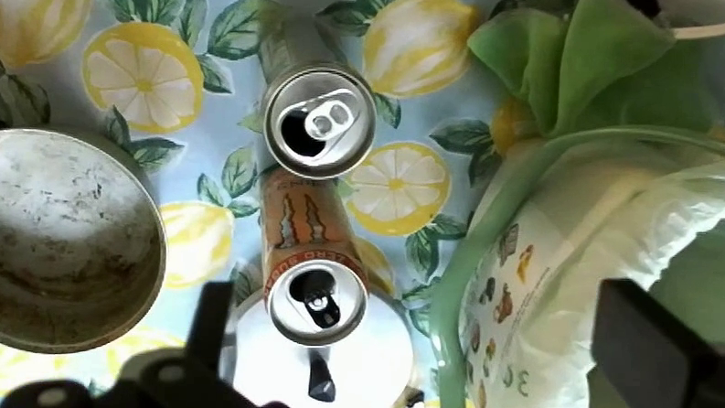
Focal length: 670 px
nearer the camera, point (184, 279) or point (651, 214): point (651, 214)
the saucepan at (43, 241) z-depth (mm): 474
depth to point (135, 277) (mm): 492
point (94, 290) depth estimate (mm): 495
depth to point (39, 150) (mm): 448
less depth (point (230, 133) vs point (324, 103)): point (324, 103)
